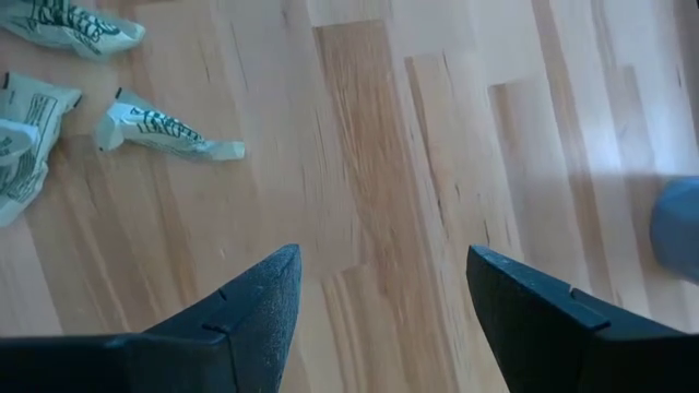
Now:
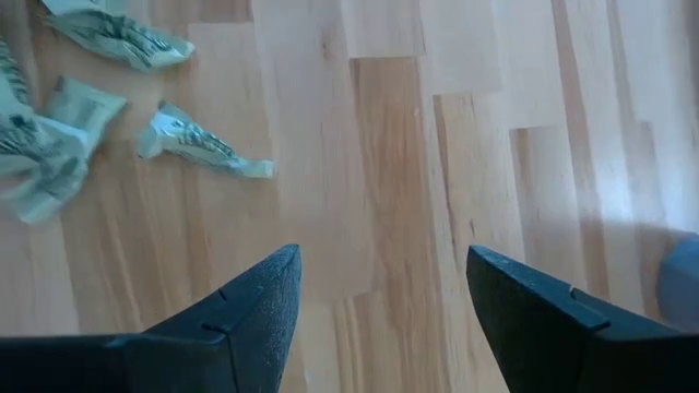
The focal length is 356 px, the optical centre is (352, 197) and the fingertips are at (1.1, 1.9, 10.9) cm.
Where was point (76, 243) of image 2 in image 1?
[48, 245]
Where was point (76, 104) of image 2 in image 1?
[25, 100]
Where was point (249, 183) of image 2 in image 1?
[220, 166]
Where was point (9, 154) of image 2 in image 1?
out of view
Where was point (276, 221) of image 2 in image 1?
[254, 203]
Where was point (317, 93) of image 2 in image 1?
[282, 66]
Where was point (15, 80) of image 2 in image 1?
out of view
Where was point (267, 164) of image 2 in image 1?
[236, 145]
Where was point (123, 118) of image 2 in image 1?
[80, 111]
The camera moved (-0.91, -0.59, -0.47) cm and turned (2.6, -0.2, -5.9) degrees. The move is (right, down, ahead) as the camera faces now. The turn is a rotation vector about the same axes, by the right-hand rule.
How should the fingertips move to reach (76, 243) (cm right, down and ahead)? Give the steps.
In image 1: (48, 245)
Lens distortion: small
Corrected for the turn = (48, 245) rotated by (-2.6, 0.2, 5.9) degrees = (44, 230)
Parallax in x = 44 - 76 = -32 px
Pixels from centre = 44 - 352 = -308 px
Depth = (focal length * move right - pixels from centre * move ahead) / parallax = (356 * (-0.91) - (-308) * (-0.47)) / (-32) = (-323.96 - 144.76) / (-32) = -468.72 / (-32) = 14.6 cm
Right of the camera = (x - centre x) * depth / focal length = (76 - 352) * 14.6 / 356 = -11.3 cm
Down from the camera = (y - centre y) * depth / focal length = (243 - 197) * 14.6 / 356 = 1.9 cm
From the fingertips = (right, down, depth) - fingertips = (-11.3, 1.9, 14.6) - (1.1, 1.9, 10.9) = (-12.4, 0.0, 3.7) cm
Between the fingers? no
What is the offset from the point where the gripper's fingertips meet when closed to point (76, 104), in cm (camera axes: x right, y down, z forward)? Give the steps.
In image 1: (25, 100)
Lens distortion: small
Corrected for the turn = (25, 100) rotated by (-2.6, 0.2, 5.9) degrees = (42, 85)
Parallax in x = 42 - 76 = -34 px
Pixels from centre = 42 - 352 = -310 px
Depth = (focal length * move right - pixels from centre * move ahead) / parallax = (356 * (-0.91) - (-310) * (-0.47)) / (-34) = (-323.96 - 145.7) / (-34) = -469.66 / (-34) = 13.8 cm
Right of the camera = (x - centre x) * depth / focal length = (76 - 352) * 13.8 / 356 = -10.7 cm
Down from the camera = (y - centre y) * depth / focal length = (104 - 197) * 13.8 / 356 = -3.6 cm
From the fingertips = (right, down, depth) - fingertips = (-10.7, -3.6, 13.8) - (1.1, 1.9, 10.9) = (-11.8, -5.5, 2.9) cm
Between the fingers? no
